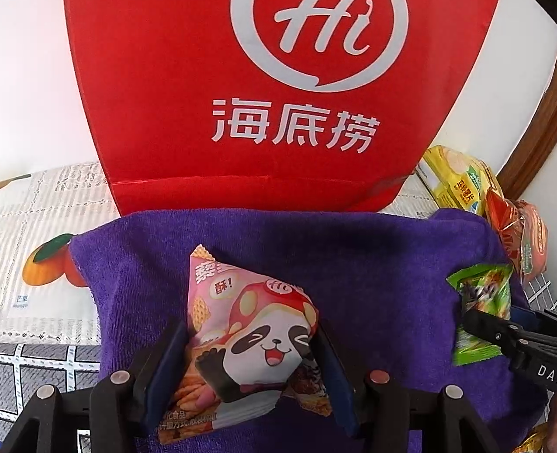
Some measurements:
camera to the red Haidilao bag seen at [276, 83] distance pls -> 118 millimeters
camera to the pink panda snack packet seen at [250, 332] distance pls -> 91 millimeters
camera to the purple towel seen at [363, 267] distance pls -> 189 millimeters
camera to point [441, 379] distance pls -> 149 millimeters
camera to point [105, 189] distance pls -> 202 millimeters
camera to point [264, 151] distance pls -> 151 millimeters
